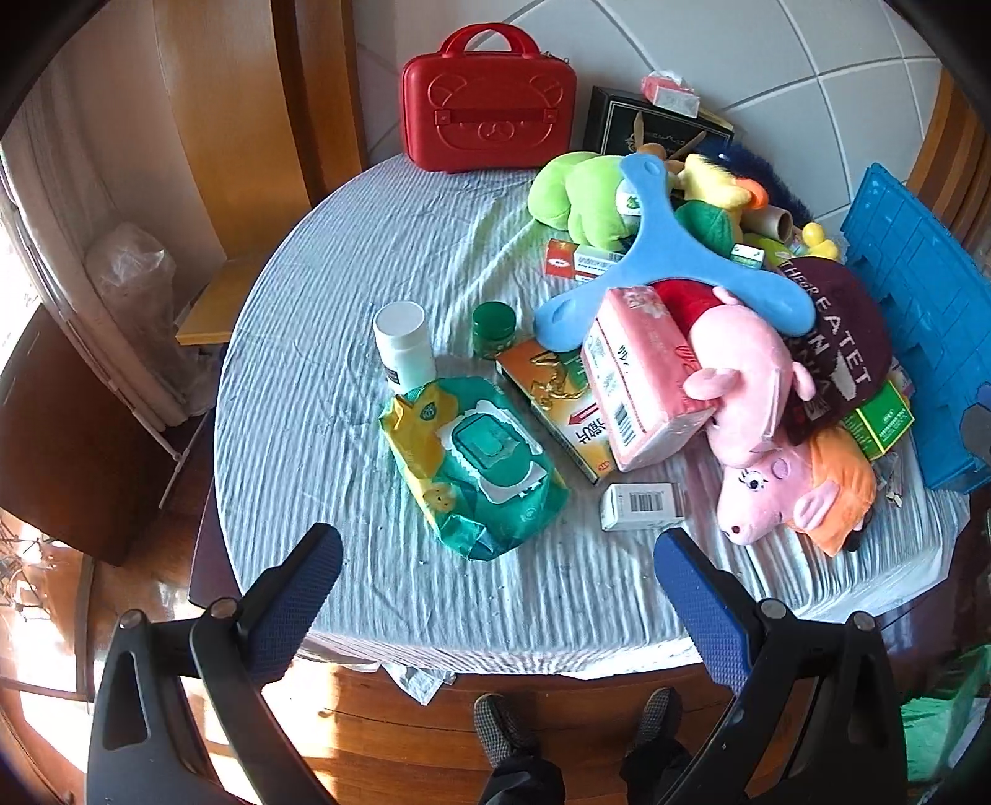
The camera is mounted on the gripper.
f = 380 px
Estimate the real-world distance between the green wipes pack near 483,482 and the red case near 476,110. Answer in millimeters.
593 millimeters
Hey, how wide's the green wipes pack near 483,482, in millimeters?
99 millimeters
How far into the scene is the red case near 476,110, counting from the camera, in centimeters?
47.6 centimeters
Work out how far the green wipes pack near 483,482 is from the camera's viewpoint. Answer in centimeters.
26.8 centimeters
